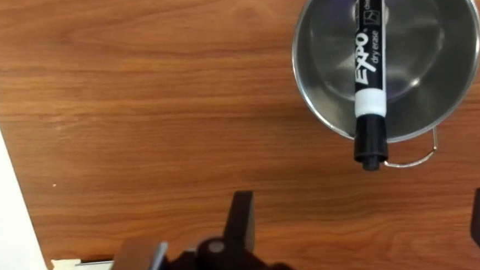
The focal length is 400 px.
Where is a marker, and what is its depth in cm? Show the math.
Position in the image: (369, 54)
Endpoints: (355, 69), (384, 69)
Span in the image = 384 − 355 = 29 px
True span ≈ 1.5 cm
Distance = focal length × true span / span in the image = 400 × 1.5 / 29 = 20.7 cm
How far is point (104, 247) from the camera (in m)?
0.364
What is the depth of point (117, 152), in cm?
32.5
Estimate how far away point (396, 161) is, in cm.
30.6
